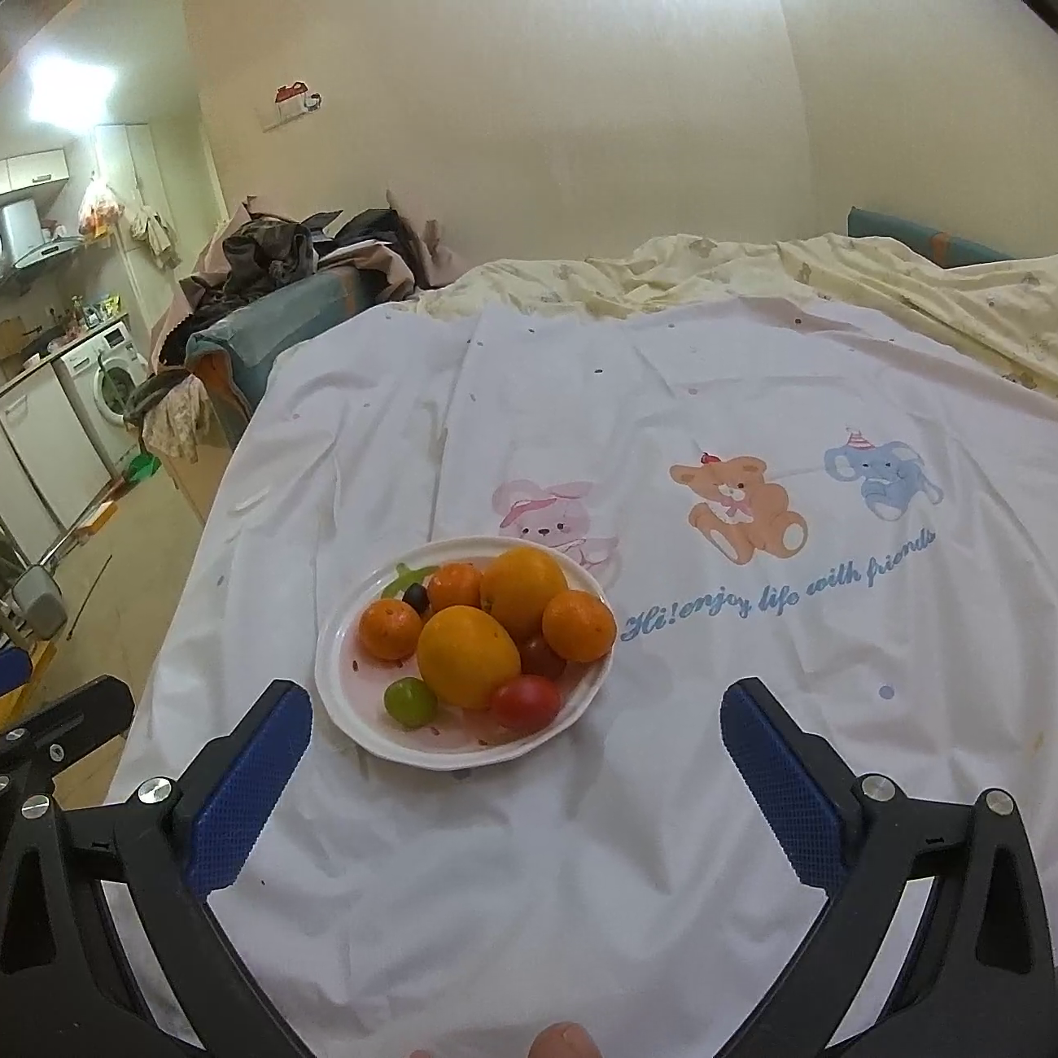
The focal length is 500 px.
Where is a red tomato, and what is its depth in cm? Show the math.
Pixel: (524, 703)
Endpoints: (497, 719), (558, 688)
Size in the image = sqrt((558 - 497)**2 + (719 - 688)**2) = 68 px
Real size ~ 3.7 cm
Distance = focal length * real size / size in the image = 500 * 3.7 / 68 = 27.2 cm
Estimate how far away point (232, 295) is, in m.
0.744
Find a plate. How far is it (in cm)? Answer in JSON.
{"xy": [461, 740], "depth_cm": 28.1}
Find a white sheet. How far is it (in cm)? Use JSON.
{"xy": [605, 880], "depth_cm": 19.8}
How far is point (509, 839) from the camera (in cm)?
22.9
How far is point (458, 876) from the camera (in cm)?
21.4
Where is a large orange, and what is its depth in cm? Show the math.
Pixel: (465, 652)
Endpoints: (428, 620), (496, 687)
Size in the image = sqrt((496 - 428)**2 + (687 - 620)**2) = 95 px
Real size ~ 5.5 cm
Distance = focal length * real size / size in the image = 500 * 5.5 / 95 = 28.9 cm
